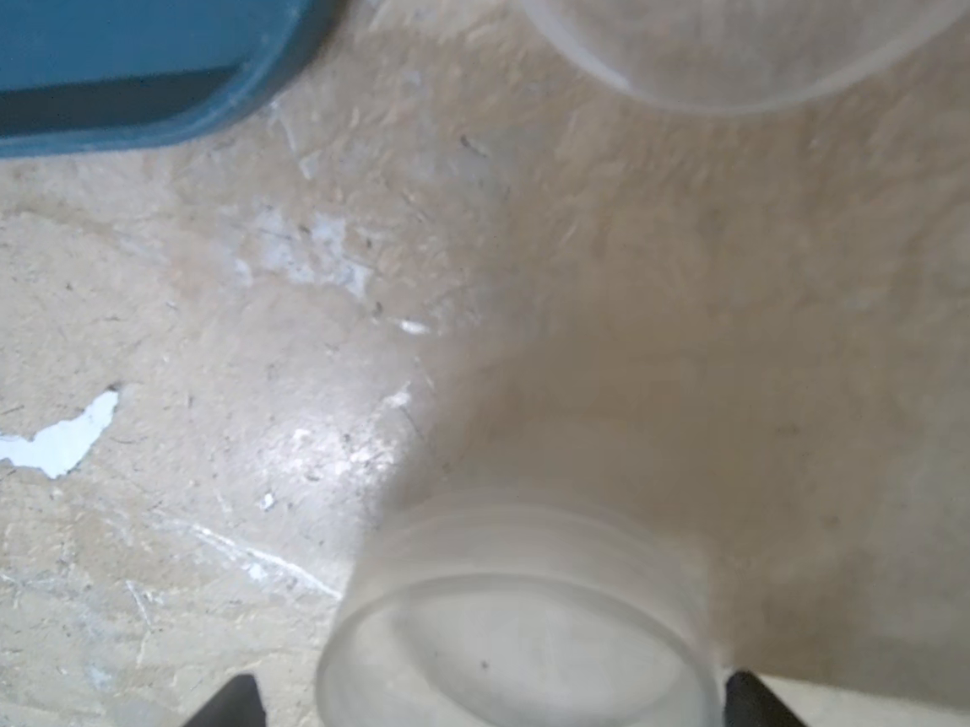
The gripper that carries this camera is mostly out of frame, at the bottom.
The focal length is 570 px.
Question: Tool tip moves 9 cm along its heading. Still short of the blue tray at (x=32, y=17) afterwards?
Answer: No

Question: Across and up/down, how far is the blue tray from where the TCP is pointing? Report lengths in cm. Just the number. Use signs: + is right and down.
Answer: [-7.4, -9.7]

